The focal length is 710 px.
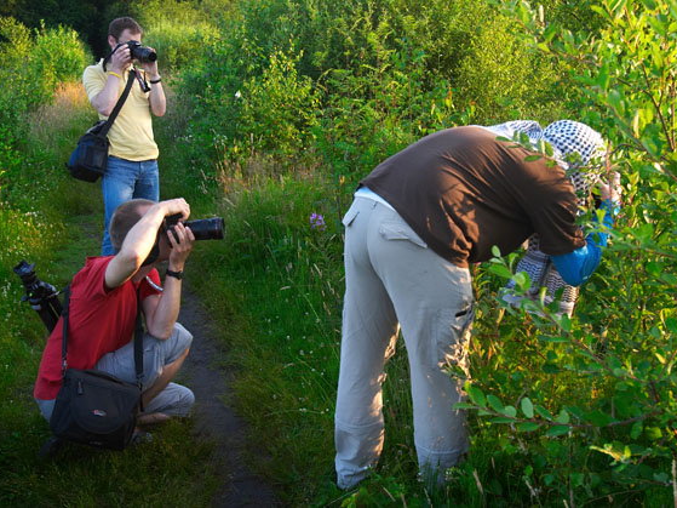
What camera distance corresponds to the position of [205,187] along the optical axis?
8332 millimetres

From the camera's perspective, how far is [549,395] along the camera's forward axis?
296 centimetres

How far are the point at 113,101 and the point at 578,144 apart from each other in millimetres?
4035

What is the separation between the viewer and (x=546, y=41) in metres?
2.18

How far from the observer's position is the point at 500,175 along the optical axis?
252cm

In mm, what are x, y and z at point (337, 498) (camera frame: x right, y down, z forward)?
(-5, 1105, 3216)

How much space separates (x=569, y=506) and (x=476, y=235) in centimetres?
100

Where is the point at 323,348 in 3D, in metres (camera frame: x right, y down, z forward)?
(-0.09, 0.62, 4.65)

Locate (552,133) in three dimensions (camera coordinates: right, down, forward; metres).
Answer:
(0.79, -0.44, 2.62)

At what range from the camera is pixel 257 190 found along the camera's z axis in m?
6.92

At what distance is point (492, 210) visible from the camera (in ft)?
8.56

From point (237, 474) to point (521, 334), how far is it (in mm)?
1713

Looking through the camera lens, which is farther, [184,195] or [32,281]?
[184,195]

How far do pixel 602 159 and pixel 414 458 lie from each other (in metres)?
1.59

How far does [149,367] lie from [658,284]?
2.65 meters

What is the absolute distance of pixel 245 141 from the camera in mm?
8118

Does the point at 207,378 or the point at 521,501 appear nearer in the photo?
the point at 521,501

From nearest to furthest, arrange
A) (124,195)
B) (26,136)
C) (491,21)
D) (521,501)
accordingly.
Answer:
(521,501) → (124,195) → (491,21) → (26,136)

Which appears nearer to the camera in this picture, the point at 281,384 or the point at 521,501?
the point at 521,501

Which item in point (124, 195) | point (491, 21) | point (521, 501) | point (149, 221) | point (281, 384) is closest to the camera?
point (521, 501)

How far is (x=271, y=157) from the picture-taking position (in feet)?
25.5

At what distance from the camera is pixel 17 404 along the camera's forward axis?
4.34 m

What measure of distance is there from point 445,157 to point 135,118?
147 inches
